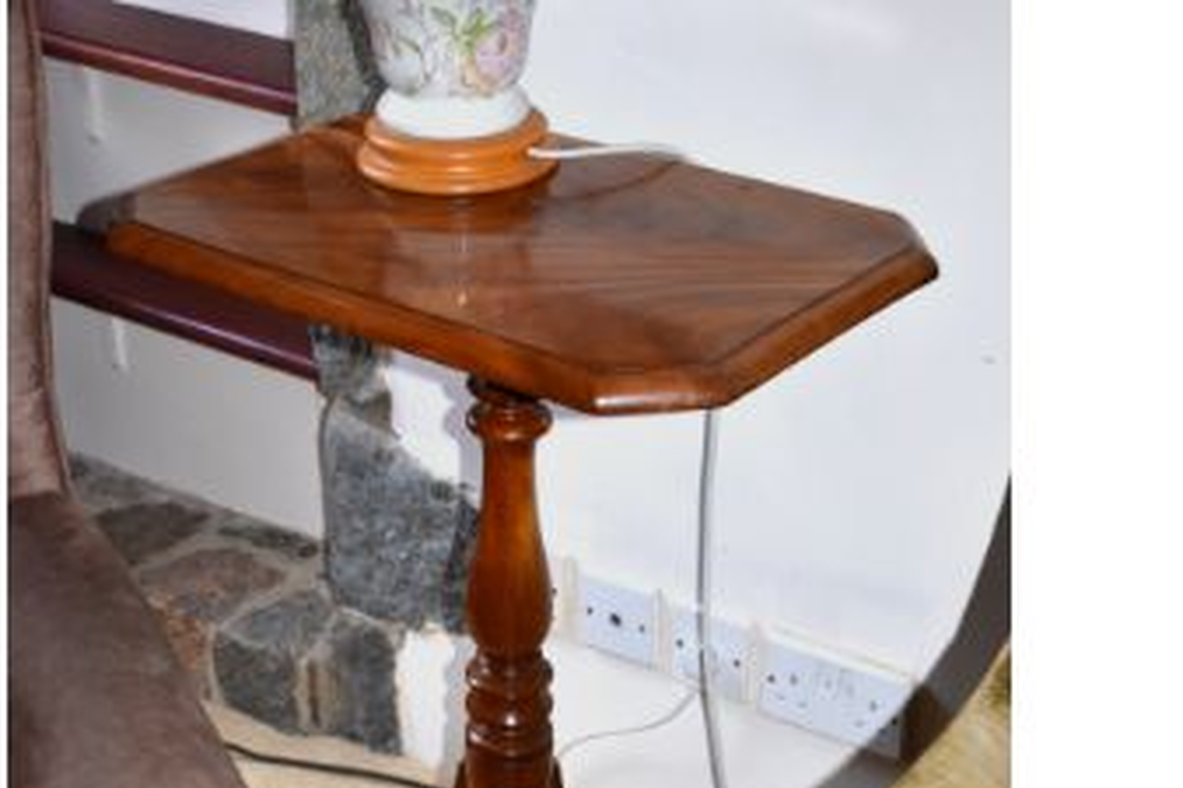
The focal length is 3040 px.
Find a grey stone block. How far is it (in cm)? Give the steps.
Position in the image: (390, 527)
Opposite edges: (330, 404), (449, 628)
Size in pixels = √((449 − 330)² + (628 − 404)²) = 254 px
True size ≈ 23.0 cm
Depth = focal length × true size ÷ size in pixels = 3040 × 23.0 ÷ 254 = 275.3 cm
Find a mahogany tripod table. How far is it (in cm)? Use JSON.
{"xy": [530, 341], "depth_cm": 198.9}
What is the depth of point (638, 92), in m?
2.377
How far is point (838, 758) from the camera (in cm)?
253.8
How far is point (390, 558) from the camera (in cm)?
278.1
